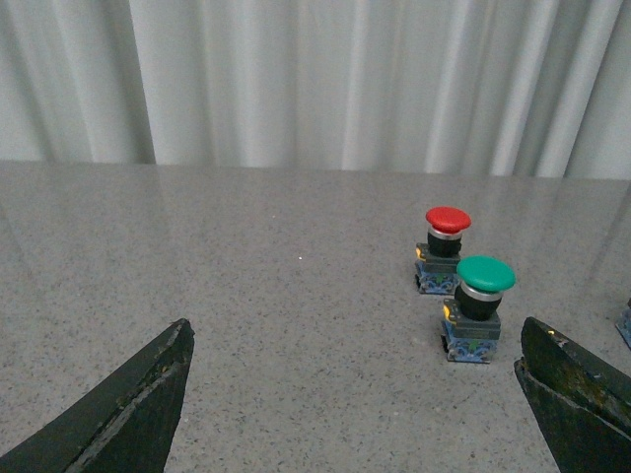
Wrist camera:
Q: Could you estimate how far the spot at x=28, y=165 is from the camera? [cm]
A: Roughly 67.5cm.
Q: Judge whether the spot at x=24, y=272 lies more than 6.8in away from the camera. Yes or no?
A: Yes.
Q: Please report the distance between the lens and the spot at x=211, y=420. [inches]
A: Roughly 9.7in.
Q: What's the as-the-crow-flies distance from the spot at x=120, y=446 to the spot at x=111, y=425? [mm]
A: Roughly 6mm.
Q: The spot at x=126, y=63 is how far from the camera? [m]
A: Roughly 0.628m.
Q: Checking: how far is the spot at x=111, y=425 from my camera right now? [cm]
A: Roughly 6.5cm.
